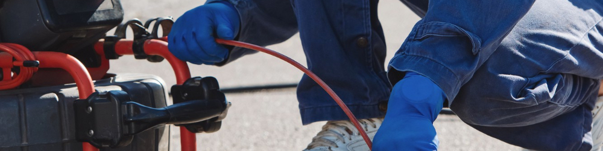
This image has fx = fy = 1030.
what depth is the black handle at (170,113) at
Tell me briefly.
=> Its depth is about 1.67 m.
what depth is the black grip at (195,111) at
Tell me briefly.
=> Its depth is about 1.72 m.
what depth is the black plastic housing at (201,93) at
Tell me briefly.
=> Its depth is about 1.80 m.
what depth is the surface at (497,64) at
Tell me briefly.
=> Its depth is about 1.63 m.
